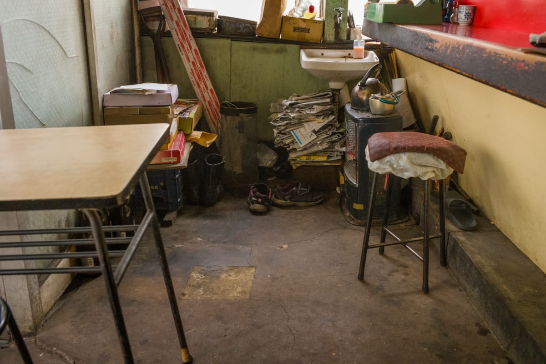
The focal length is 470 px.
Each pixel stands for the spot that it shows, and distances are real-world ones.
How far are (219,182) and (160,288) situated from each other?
4.40 feet

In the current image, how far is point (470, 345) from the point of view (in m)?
2.03

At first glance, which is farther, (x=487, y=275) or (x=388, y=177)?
(x=388, y=177)

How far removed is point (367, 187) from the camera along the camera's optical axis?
3139 mm

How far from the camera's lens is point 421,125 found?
144 inches

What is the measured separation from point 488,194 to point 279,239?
1.29 metres

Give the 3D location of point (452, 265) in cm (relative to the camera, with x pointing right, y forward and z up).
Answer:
(100, 259, -47)

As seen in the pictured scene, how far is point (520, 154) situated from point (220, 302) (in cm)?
167

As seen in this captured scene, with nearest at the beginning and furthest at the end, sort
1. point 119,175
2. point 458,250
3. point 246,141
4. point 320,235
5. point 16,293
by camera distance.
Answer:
point 119,175 → point 16,293 → point 458,250 → point 320,235 → point 246,141

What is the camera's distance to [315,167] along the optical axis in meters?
3.81

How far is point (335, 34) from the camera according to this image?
13.1ft

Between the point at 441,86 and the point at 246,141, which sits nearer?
the point at 441,86

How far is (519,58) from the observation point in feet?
4.86

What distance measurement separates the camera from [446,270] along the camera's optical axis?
2635 millimetres

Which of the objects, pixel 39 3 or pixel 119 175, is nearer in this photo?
pixel 119 175

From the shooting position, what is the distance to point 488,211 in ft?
9.01

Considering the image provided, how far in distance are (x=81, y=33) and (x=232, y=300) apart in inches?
72.9

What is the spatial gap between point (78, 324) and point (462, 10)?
8.80 ft

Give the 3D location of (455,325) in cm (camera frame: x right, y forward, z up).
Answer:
(85, 217, -66)

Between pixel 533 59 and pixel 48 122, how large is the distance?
2.15 metres

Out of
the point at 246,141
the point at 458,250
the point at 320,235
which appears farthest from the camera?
the point at 246,141

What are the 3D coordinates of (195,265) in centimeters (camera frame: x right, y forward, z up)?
(-45, 271, -49)

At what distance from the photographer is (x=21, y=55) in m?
2.11
